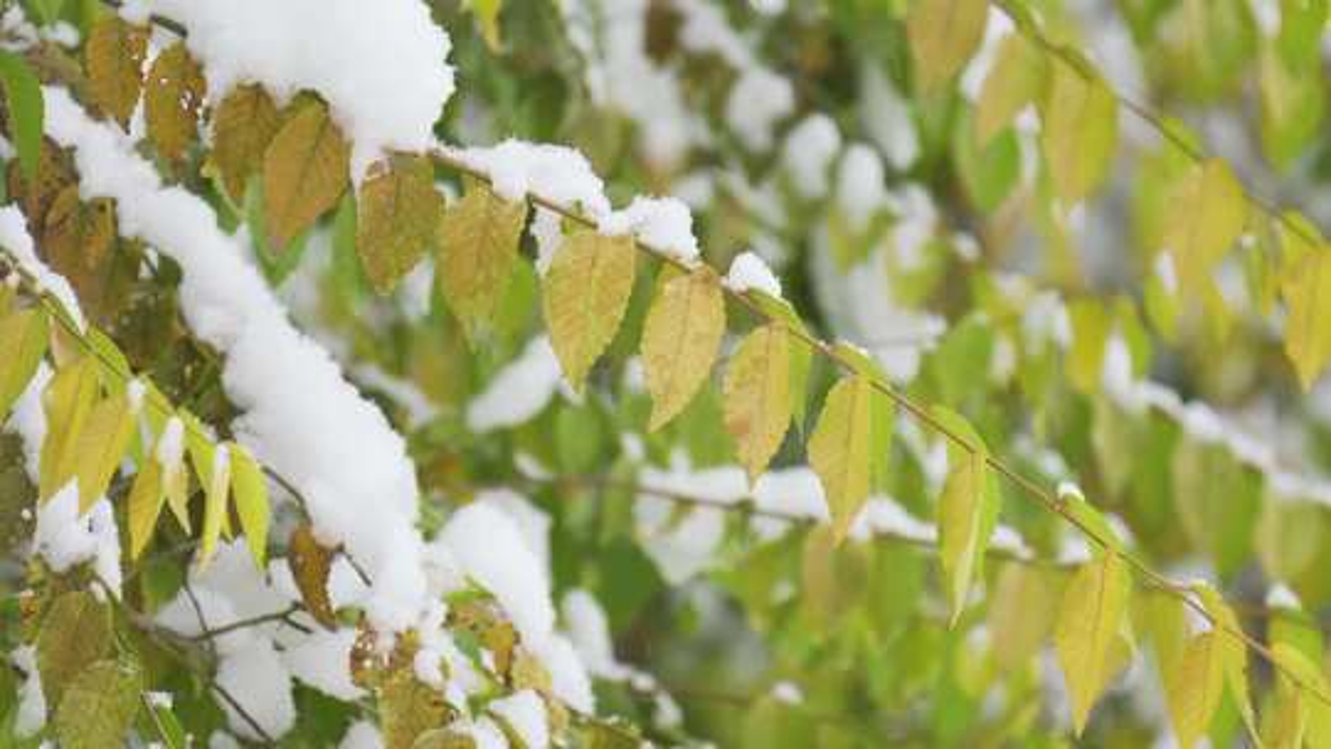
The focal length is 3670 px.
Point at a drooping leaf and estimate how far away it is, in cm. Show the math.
Location: (964, 511)
Opposite edges: (955, 622), (964, 420)
Span in the image = sqrt((964 - 955)**2 + (622 - 420)**2) = 202 px
Actual span ~ 5.6 cm
Distance from the camera = focal length * actual span / span in the image = 3670 * 5.6 / 202 = 101.7 cm
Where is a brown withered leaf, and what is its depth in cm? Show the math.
Location: (304, 173)
Opposite edges: (279, 250), (324, 107)
Span in the image = sqrt((324 - 279)**2 + (250 - 107)**2) = 150 px
Actual span ~ 4.1 cm
Distance from the camera = focal length * actual span / span in the image = 3670 * 4.1 / 150 = 100.3 cm
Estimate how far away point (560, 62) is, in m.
1.476
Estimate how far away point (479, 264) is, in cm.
99.7
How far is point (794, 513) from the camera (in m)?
1.430
